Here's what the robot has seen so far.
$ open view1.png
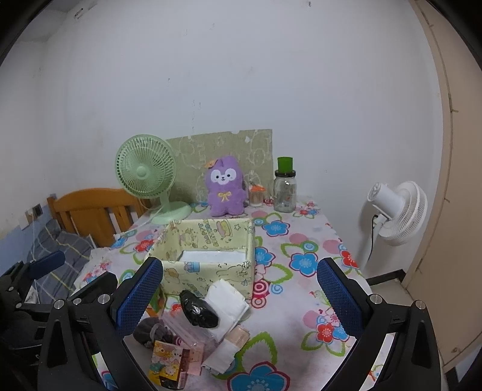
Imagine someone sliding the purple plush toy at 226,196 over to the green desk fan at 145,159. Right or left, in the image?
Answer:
Left
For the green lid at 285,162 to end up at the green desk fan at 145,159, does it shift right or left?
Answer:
Left
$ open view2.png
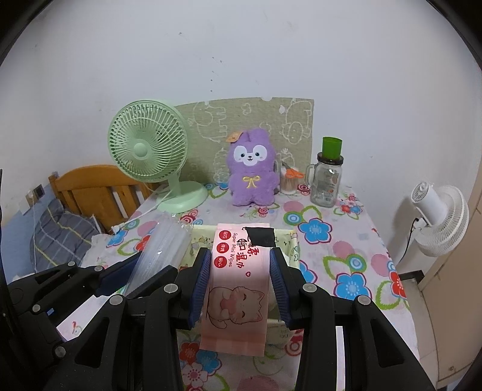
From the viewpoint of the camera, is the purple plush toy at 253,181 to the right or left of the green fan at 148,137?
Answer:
Right
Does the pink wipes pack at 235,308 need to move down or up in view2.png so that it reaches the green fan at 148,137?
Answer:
Up
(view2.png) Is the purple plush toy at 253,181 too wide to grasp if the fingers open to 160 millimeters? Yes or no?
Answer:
No
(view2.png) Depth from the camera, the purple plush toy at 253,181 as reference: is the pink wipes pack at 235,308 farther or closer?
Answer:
Closer
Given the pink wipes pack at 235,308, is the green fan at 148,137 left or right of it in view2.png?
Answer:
Left
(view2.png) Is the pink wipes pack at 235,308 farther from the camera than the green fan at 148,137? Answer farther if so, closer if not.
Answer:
Closer
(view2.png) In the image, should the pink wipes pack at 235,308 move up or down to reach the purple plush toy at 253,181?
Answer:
Up
